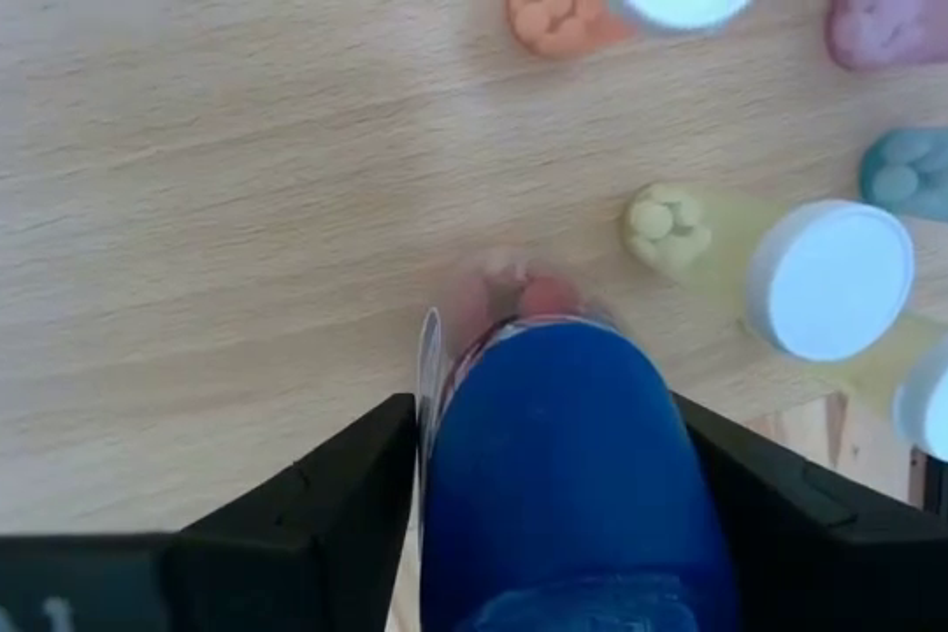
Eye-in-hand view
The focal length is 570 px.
<question>Horizontally in the image, is the wider blue bottle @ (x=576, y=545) on the left or the right of the white cap @ (x=829, y=274)?</question>
<answer>left</answer>
<question>Measured from the white cap @ (x=829, y=274), is the wider blue bottle up or down in the camera frame?</question>
<answer>down</answer>
